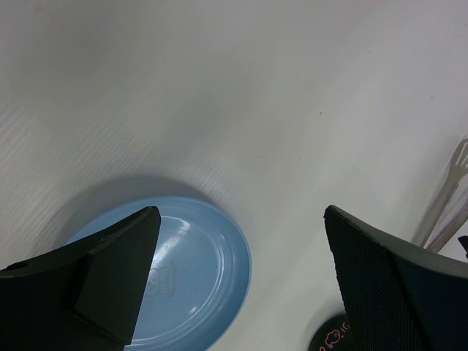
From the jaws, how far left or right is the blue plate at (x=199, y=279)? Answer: Left by 4.3 centimeters
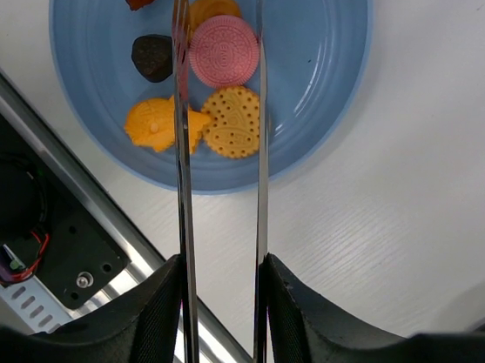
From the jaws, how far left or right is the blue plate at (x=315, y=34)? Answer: Right by 5.8 centimeters
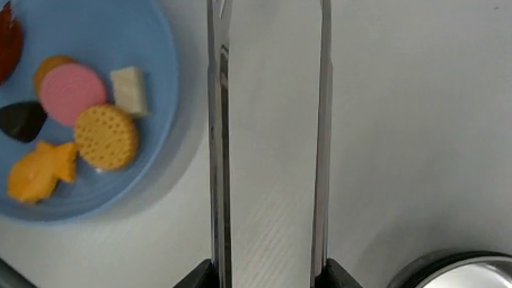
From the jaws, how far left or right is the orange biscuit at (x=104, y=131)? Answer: Left by 11.7 centimeters
